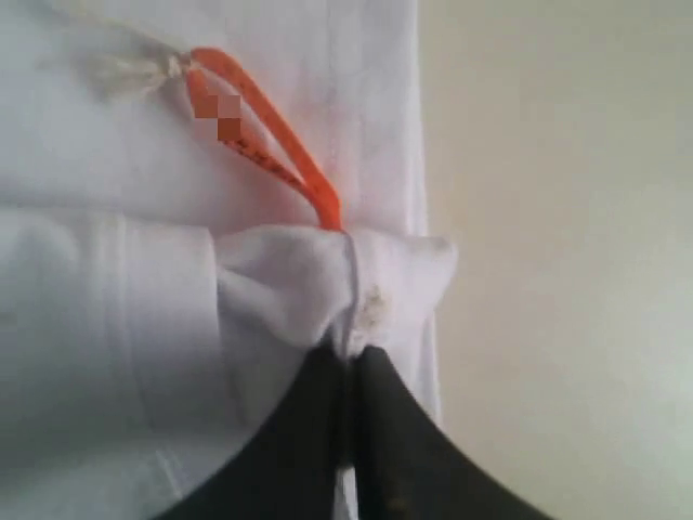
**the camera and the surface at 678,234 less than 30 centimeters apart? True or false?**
True.

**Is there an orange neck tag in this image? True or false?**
True.

